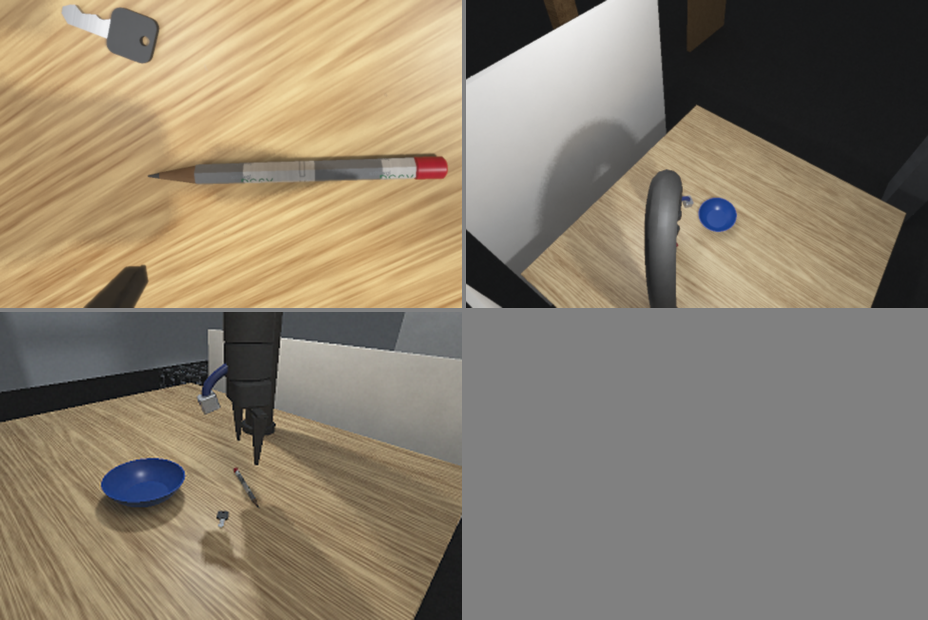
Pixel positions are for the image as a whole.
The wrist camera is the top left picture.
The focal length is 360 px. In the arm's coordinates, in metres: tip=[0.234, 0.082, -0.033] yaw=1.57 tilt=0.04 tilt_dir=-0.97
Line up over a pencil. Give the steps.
Pencil: at (310, 171)
Spot straight below the gripper: (314, 178)
Gap right in the picture ≈ -0.002 m
Gap up in the picture ≈ 0.003 m
Picture right, in the arm's axes = (cos(yaw), sin(yaw)) = (cos(1.57), sin(1.57)) = (0.001, 1.000)
Picture up, in the arm's axes = (-sin(yaw), cos(yaw)) = (-1.000, 0.001)
Move = gap right · picture right + gap up · picture up = -0.002 · (0.001, 1.000) + 0.003 · (-1.000, 0.001) = (-0.003, -0.002) m
Goal = tip + move = (0.234, 0.082) + (-0.003, -0.002) = (0.231, 0.080) m
Length of the move = √((-0.003)² + (-0.002)²) = 0.004 m
Lined up to begin with (within 0.02 m)? 0.004 < 0.02, so yes
